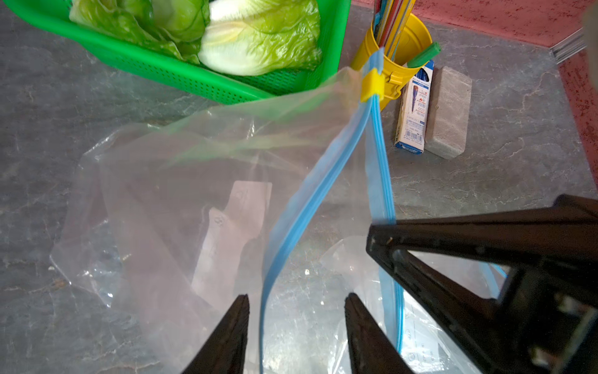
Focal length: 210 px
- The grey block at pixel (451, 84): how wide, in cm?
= 7.6
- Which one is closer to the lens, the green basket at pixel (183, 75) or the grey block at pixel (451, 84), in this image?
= green basket
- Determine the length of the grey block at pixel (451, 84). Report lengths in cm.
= 16.5
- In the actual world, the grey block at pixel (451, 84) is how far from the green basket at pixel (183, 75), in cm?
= 44.8
